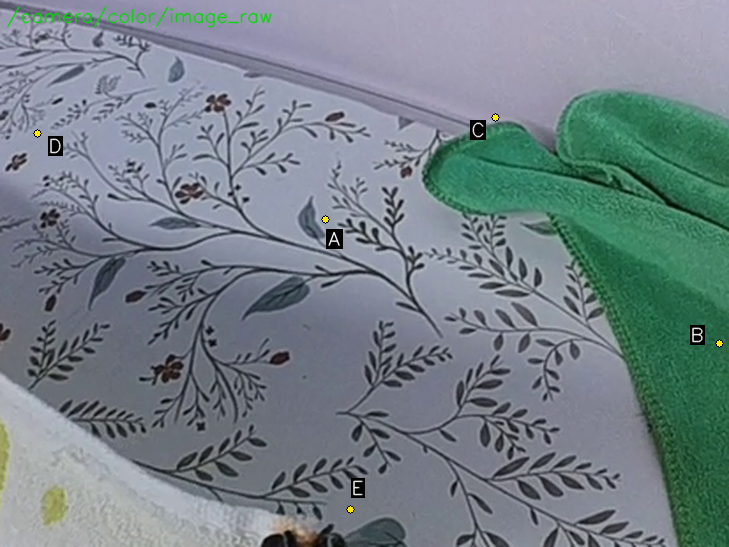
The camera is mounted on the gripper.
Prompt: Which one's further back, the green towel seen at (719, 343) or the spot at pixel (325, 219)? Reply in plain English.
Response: Probably the spot at pixel (325, 219).

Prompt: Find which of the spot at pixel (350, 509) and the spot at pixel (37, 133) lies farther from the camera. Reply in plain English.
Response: Looks like the spot at pixel (37, 133).

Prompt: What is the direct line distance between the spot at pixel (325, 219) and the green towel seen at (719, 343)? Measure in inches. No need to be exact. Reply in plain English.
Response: My estimate is 8 inches.

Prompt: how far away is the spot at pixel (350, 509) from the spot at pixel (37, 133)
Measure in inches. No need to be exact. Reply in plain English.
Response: I'd say 13 inches.

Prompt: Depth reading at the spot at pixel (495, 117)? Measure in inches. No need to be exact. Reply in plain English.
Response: 13 inches from the camera.

